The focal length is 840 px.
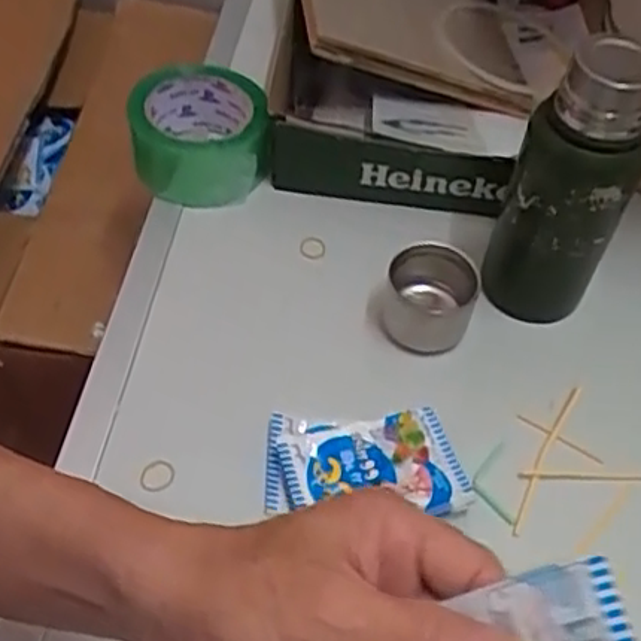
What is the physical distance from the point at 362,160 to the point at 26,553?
1.281ft

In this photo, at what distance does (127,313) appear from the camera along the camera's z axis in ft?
2.399

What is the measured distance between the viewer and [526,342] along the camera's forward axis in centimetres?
61.1

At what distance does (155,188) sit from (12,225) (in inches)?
9.36

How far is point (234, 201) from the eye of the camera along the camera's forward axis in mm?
633

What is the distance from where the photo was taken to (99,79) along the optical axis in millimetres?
1000

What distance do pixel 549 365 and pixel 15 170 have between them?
0.599 metres

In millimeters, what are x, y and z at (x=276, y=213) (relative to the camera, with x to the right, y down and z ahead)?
(-34, -82, 648)

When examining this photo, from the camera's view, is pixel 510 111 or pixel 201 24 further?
pixel 201 24

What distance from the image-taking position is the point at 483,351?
60.1cm

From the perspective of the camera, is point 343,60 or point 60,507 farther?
point 343,60

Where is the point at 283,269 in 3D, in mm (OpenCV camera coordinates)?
(-28, -40, 656)

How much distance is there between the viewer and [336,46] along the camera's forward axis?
0.656 meters

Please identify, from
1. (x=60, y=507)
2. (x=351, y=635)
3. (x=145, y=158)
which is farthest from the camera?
(x=145, y=158)

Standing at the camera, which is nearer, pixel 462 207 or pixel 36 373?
pixel 462 207

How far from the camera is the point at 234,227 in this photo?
0.652 meters

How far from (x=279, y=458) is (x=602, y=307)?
0.267 metres

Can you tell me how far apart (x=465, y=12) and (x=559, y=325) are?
302mm

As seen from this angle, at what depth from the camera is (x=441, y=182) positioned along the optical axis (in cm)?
63.4

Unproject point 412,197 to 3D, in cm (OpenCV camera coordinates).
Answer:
(7.1, -9.6, 65.5)

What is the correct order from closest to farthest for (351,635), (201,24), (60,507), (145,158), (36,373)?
(351,635), (60,507), (145,158), (36,373), (201,24)

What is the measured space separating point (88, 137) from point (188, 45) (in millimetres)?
155

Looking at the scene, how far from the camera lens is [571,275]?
56.1 centimetres
